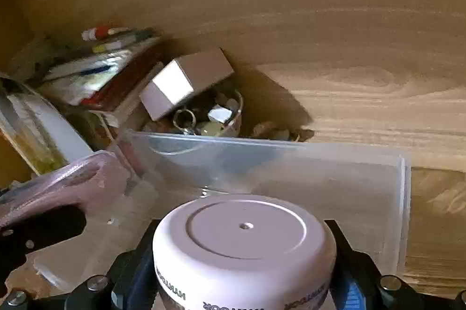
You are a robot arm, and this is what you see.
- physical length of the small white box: 9.6 centimetres
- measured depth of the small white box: 24.6 centimetres
